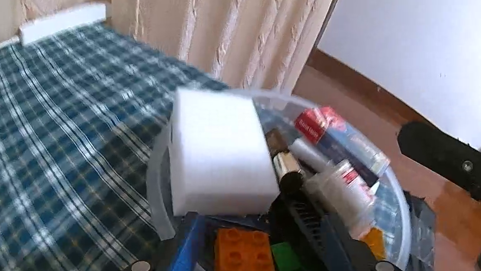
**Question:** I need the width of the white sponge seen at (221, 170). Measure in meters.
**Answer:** 0.062 m

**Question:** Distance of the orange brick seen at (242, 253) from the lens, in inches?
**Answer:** It's roughly 5.4 in from the lens.

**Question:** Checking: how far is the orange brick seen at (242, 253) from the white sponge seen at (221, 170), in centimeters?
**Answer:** Close to 4.9 cm.

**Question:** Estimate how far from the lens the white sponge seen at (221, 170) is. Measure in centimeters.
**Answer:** 14.0 cm, roughly.

